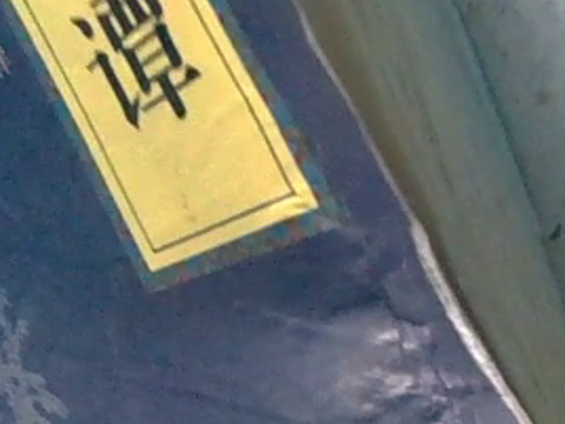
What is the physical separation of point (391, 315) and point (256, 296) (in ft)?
0.058

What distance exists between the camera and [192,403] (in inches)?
4.25

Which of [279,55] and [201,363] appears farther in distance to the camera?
[201,363]

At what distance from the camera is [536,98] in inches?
3.54

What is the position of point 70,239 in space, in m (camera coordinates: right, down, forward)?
(-0.028, 0.004, 0.112)

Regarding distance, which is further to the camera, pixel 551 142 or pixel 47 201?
pixel 47 201

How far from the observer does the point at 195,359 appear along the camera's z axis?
0.105 m

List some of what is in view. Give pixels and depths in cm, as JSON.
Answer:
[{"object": "book", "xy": [251, 393], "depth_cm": 10.1}]

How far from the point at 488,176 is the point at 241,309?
3.2cm

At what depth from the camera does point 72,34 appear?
0.099m

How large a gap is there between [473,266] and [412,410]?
0.059ft

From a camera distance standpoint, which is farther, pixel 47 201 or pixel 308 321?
pixel 47 201

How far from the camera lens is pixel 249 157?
3.53 inches

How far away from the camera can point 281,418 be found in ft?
0.326

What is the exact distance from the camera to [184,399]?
0.357 ft

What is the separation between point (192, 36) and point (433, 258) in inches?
1.34

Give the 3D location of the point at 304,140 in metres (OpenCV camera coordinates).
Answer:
(0.002, -0.007, 0.085)

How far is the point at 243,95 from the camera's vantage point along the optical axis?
8.7 cm
